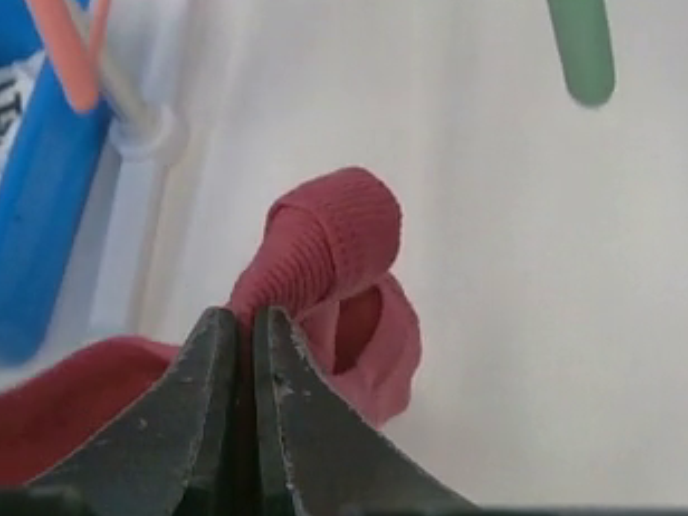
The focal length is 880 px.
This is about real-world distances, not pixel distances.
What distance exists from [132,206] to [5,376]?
0.505ft

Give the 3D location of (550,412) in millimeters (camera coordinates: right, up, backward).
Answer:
(120, -90, -530)

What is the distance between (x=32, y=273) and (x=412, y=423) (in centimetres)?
27.4

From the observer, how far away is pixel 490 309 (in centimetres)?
56.6

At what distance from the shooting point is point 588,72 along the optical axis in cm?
20.2

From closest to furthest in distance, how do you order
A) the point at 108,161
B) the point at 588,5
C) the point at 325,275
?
the point at 325,275
the point at 588,5
the point at 108,161

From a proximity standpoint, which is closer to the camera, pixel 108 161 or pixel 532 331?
pixel 532 331

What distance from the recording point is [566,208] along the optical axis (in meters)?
0.586

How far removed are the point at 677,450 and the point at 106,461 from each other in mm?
477

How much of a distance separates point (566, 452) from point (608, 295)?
0.331 feet

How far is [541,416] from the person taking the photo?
0.530 meters

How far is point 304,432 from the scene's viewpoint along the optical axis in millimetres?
93

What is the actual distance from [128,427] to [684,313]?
498 millimetres

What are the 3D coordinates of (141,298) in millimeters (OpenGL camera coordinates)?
(-146, -29, -625)

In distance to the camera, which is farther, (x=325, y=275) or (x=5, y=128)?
(x=5, y=128)

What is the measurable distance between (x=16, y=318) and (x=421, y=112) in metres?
0.321

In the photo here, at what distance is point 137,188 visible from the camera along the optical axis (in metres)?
0.649

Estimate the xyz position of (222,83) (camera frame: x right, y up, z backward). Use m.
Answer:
(-0.100, 0.142, -0.702)

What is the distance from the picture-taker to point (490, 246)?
23.03 inches

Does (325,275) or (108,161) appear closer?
(325,275)

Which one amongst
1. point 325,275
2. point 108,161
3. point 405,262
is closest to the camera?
point 325,275

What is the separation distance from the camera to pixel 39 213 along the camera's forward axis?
586 mm

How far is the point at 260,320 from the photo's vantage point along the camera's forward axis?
0.136 m
